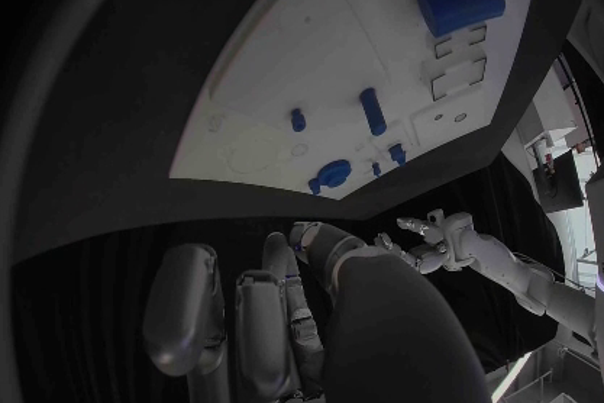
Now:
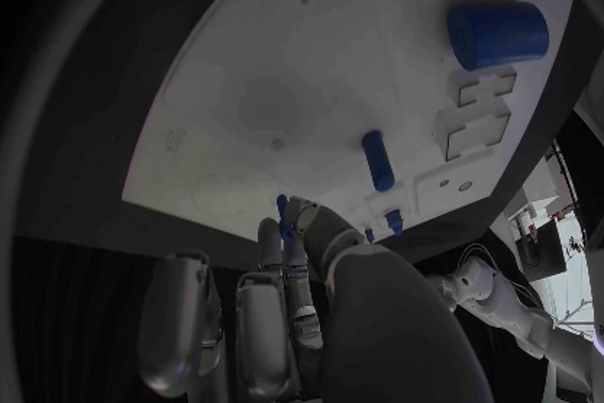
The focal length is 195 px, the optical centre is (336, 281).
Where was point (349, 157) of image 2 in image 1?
[351, 110]
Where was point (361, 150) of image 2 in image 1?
[359, 104]
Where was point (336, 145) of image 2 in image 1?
[340, 104]
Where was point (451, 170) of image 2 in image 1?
[443, 105]
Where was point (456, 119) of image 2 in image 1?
[437, 67]
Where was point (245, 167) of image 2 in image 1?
[270, 132]
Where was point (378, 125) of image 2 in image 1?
[371, 83]
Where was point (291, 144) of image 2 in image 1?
[306, 110]
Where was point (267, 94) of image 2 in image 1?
[286, 82]
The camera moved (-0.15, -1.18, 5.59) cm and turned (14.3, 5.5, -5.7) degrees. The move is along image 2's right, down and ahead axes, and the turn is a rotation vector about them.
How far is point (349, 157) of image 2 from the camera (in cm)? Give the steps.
Same point in image 1: (351, 110)
Lens distortion: too large to triangulate
Estimated depth ≈ 15.2 cm
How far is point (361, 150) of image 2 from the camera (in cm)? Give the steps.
Same point in image 1: (359, 104)
Lens distortion: too large to triangulate
Estimated depth ≈ 14.7 cm
